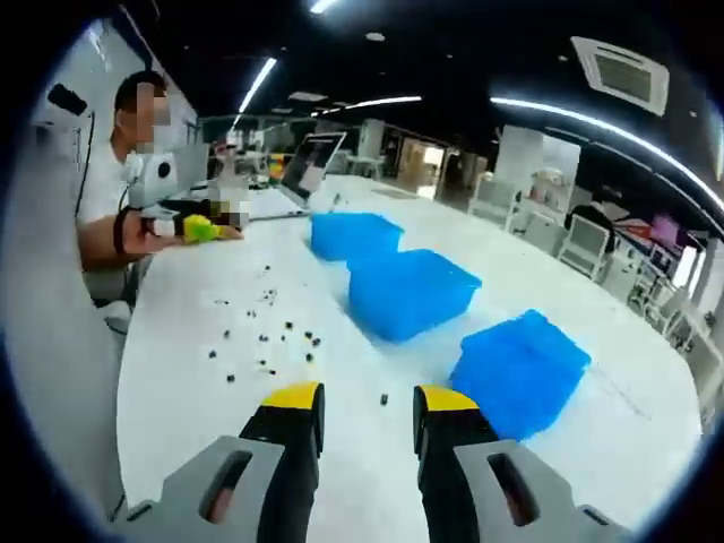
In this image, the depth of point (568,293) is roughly 46.8 centimeters.
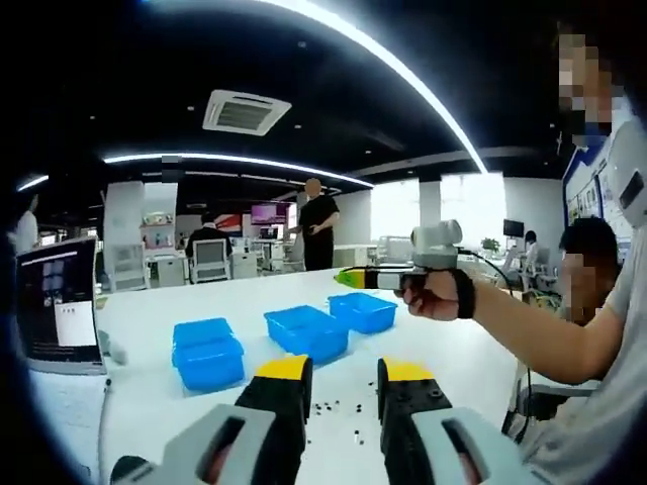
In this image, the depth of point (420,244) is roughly 29.4 centimeters.
